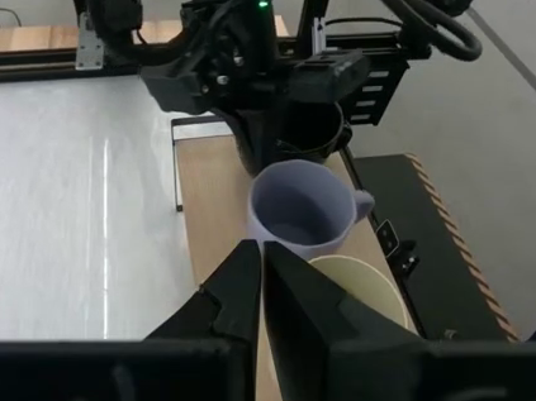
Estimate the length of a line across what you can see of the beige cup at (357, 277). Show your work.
Real span ≈ 6.2 cm
Opposite edges: (324, 255), (406, 310)
Span in the image = √((406 - 324)² + (310 - 255)²) = 99 px
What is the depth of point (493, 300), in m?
1.325
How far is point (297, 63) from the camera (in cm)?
27.6
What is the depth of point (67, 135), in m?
0.690
